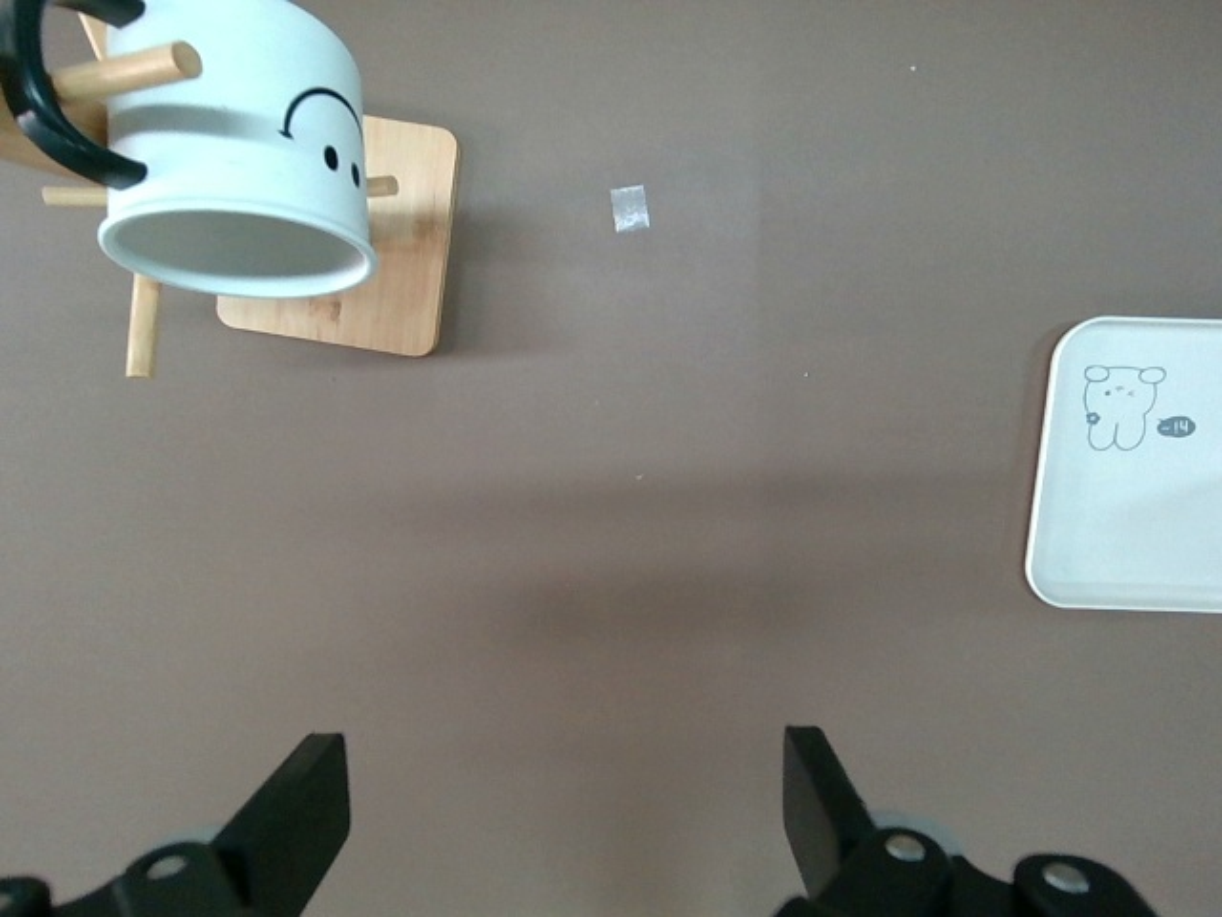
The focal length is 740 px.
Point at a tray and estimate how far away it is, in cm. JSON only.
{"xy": [1127, 511], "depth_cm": 55.6}
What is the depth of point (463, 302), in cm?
53.9
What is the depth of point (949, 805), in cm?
60.1
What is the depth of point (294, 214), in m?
0.256
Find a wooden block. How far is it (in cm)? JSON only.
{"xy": [392, 314], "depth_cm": 53.0}
